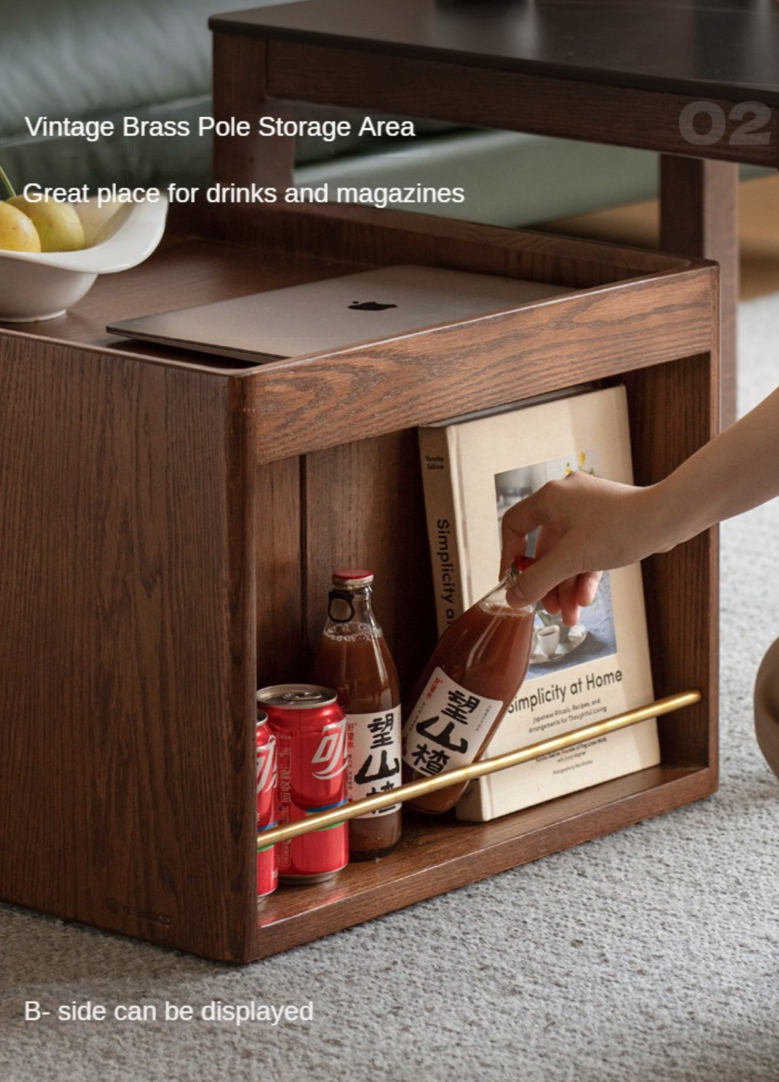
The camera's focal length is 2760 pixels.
Operator: If you measured the red soda can at (308, 775) with a tape, what would you get along its longest side?
Robot: Around 0.12m
Operator: Check the length of the book cover at (558, 649).
Robot: Around 0.25m
Operator: Which is largest, the glass juice bottle at (363, 706) or the silver laptop at (333, 312)?
Robot: The silver laptop
